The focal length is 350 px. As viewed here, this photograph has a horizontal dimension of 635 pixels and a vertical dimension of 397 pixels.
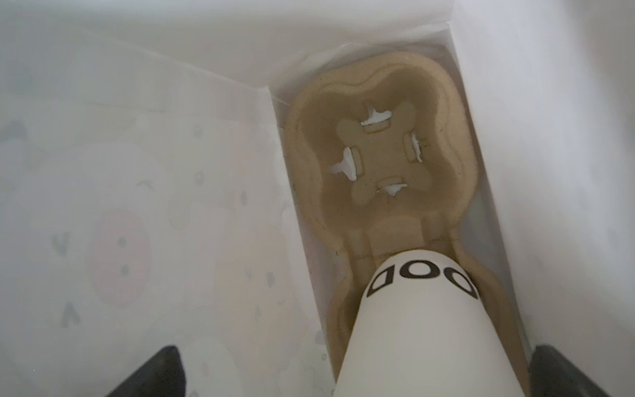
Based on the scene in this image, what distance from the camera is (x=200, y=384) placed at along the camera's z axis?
0.542 feet

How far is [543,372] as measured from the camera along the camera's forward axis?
0.286 feet

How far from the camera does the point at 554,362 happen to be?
0.270 ft

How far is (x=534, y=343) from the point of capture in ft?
0.67

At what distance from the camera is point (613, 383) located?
0.456 ft
